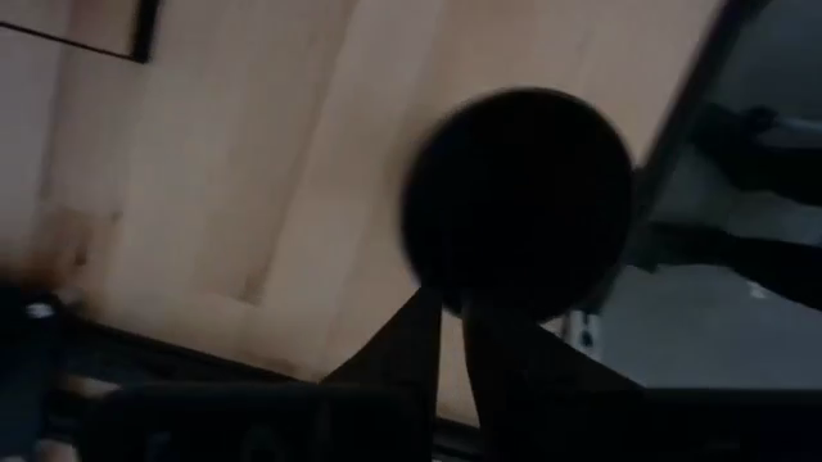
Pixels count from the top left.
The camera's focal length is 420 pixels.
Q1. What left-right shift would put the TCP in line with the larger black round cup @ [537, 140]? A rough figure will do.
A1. 3 cm to the right, more or less.

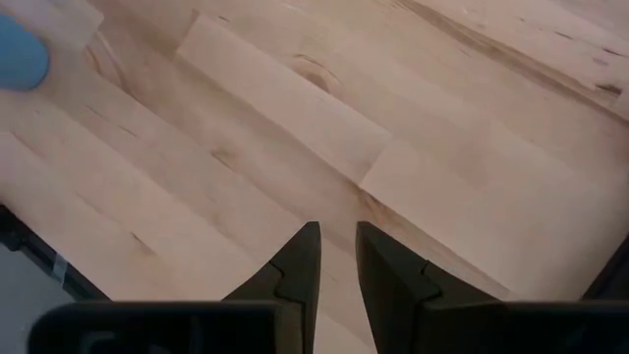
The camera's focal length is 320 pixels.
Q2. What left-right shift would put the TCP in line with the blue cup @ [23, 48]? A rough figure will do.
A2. 25 cm to the left, more or less.

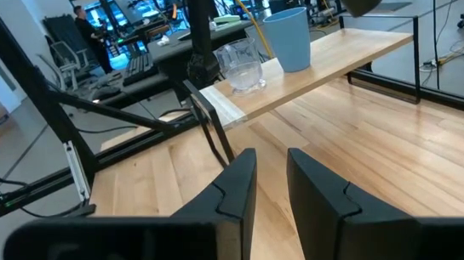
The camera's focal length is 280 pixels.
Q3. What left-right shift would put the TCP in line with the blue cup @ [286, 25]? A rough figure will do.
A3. 5 cm to the right, more or less.

